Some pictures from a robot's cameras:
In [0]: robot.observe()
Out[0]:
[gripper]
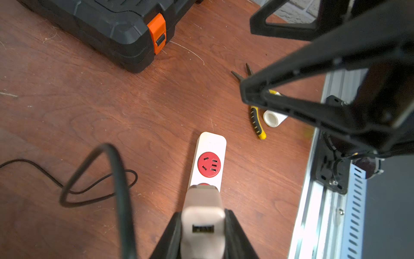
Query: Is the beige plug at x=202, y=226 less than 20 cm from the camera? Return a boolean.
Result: true
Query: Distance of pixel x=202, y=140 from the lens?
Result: around 25.1 cm
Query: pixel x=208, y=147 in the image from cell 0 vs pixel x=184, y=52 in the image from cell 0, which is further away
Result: pixel x=184, y=52 in the image from cell 0
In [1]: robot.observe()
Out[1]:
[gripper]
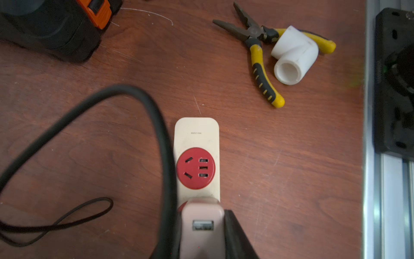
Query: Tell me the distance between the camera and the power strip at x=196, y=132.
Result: around 14.1 cm
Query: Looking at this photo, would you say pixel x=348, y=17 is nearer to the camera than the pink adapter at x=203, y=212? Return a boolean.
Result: false
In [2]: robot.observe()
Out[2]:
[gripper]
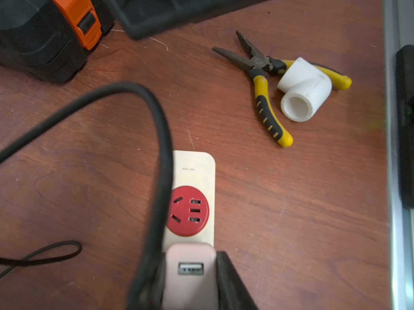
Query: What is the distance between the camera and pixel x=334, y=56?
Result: around 22.2 cm
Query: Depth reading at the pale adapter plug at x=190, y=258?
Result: around 7.9 cm
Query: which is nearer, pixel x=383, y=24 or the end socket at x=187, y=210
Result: the end socket at x=187, y=210
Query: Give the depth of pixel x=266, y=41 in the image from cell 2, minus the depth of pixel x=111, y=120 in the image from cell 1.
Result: 5.3 cm
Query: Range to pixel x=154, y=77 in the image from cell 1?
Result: around 17.6 cm
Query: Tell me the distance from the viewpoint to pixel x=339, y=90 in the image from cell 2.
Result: around 20.6 cm
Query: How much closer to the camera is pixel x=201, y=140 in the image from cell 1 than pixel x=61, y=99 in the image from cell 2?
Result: 3.3 cm
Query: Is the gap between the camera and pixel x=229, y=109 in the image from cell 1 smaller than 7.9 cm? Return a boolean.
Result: false
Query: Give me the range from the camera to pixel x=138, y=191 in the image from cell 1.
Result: around 15.4 cm
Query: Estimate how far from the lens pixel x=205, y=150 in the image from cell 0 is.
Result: around 24.4 cm
